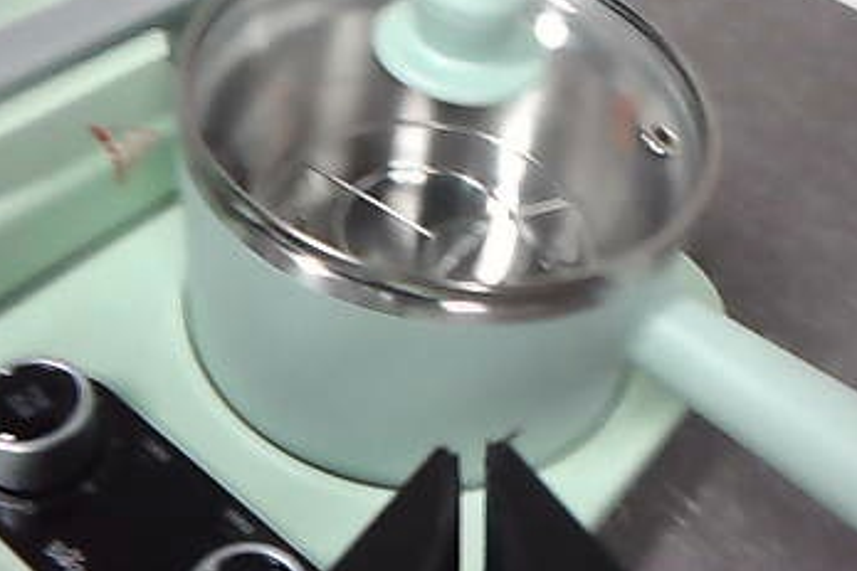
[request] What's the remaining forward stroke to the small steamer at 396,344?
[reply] Approx. 14.9 cm
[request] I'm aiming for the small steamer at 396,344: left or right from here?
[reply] Left
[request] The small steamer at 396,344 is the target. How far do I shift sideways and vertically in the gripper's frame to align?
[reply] Left 1.9 cm; down 6.1 cm
